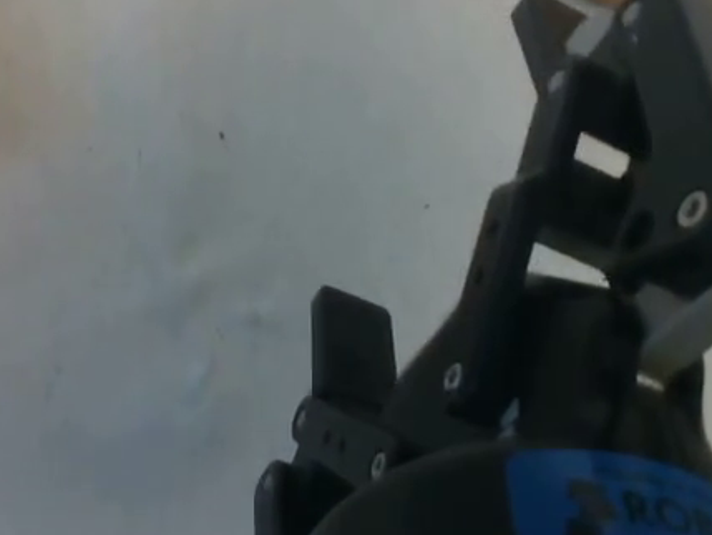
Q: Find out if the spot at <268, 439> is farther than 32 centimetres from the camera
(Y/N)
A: Y.
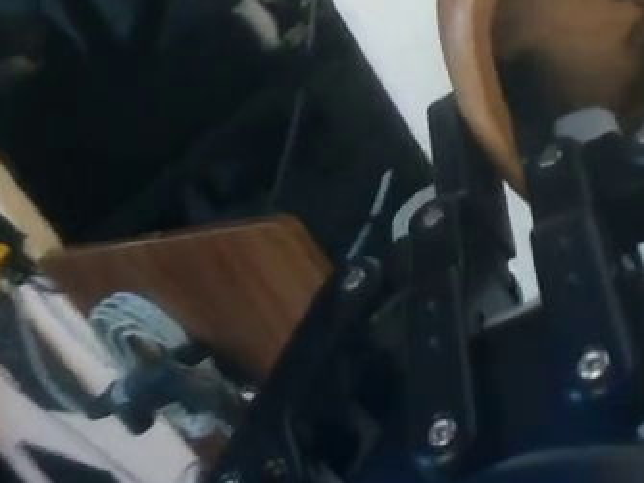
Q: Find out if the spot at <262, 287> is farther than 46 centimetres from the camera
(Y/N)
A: Y.
